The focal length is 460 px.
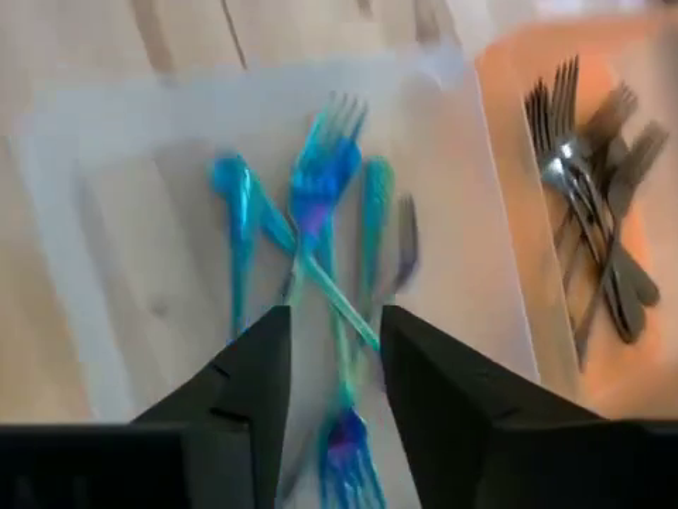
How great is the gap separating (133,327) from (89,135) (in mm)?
90

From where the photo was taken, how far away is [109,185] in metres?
0.202

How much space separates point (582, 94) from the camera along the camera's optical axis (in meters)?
0.331

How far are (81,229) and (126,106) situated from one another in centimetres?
6.1

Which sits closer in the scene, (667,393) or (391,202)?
(391,202)

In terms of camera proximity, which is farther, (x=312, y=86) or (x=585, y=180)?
(x=585, y=180)

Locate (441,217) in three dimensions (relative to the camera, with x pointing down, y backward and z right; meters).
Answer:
(-0.022, -0.281, 0.060)

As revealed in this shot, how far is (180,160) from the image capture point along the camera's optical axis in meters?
0.216

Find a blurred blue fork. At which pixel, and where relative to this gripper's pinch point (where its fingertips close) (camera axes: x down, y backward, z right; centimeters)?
[342,423], offset (7.0, -13.2, 0.0)

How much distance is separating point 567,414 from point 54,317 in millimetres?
201

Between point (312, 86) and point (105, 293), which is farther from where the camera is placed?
point (312, 86)

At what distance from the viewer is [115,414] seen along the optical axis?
202mm

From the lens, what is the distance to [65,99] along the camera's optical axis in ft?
0.639

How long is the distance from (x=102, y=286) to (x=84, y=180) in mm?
48

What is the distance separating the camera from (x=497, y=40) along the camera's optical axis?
30.6 centimetres

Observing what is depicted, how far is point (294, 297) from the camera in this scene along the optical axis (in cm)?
23.7

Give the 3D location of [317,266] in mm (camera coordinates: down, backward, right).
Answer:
(6, -240, -12)

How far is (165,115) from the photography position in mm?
214
